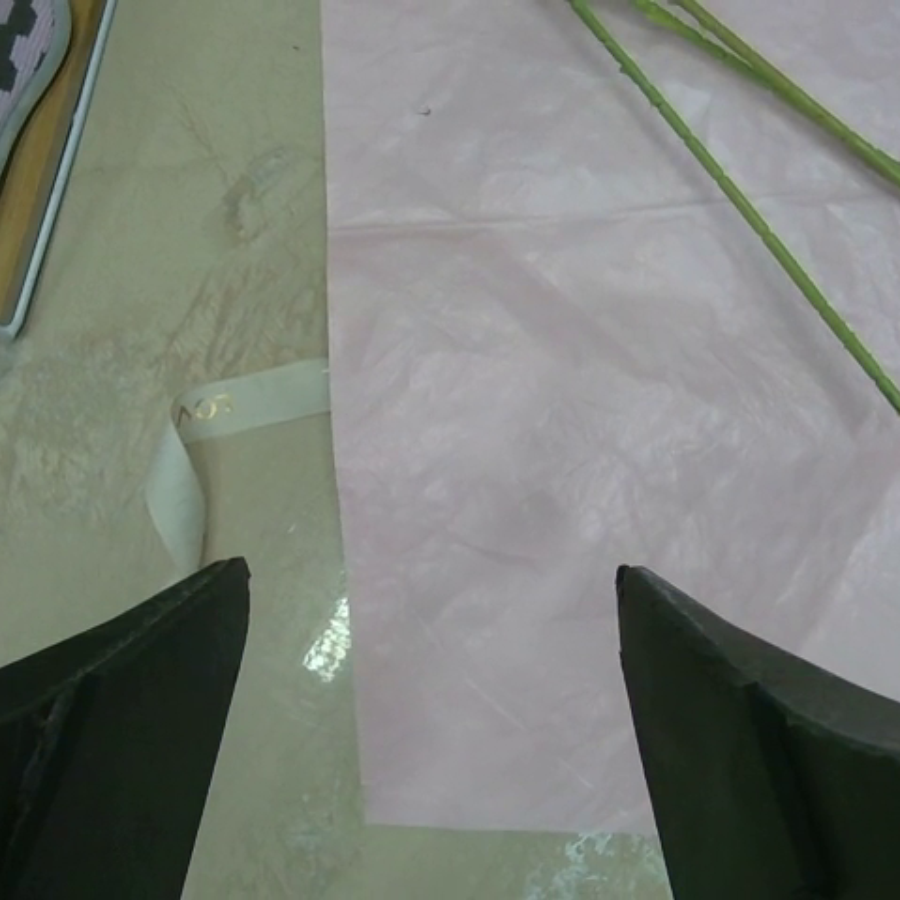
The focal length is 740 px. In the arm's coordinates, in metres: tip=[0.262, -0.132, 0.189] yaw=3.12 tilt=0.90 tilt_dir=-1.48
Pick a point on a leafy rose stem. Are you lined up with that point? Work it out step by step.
Leafy rose stem: at (752, 217)
Going straight down, the gripper lands at: (503, 533)
Error right in the image: about 0.105 m
Error up in the image: about 0.132 m
Image right, in the arm's axes = (cos(yaw), sin(yaw)) = (cos(3.12), sin(3.12)) = (-1.000, 0.022)
Image up, in the arm's axes = (-sin(yaw), cos(yaw)) = (-0.022, -1.000)
Move = error right * image right + error up * image up = 0.105 * (-1.000, 0.022) + 0.132 * (-0.022, -1.000) = (-0.108, -0.130) m
Goal = tip + move = (0.262, -0.132) + (-0.108, -0.130) = (0.154, -0.262) m
Distance to move = sqrt((-0.108)^2 + (-0.130)^2) = 0.169 m
Lined up (within 0.02 m)? 0.169 >= 0.02, so no
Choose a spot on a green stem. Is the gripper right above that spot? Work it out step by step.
Green stem: at (878, 160)
Going straight down, the gripper lands at: (503, 533)
Error right in the image: about 0.160 m
Error up in the image: about 0.157 m
Image right, in the arm's axes = (cos(yaw), sin(yaw)) = (cos(3.12), sin(3.12)) = (-1.000, 0.022)
Image up, in the arm's axes = (-sin(yaw), cos(yaw)) = (-0.022, -1.000)
Move = error right * image right + error up * image up = 0.160 * (-1.000, 0.022) + 0.157 * (-0.022, -1.000) = (-0.163, -0.153) m
Goal = tip + move = (0.262, -0.132) + (-0.163, -0.153) = (0.099, -0.285) m
Distance to move = sqrt((-0.163)^2 + (-0.153)^2) = 0.224 m
Lined up (within 0.02 m)? 0.224 >= 0.02, so no
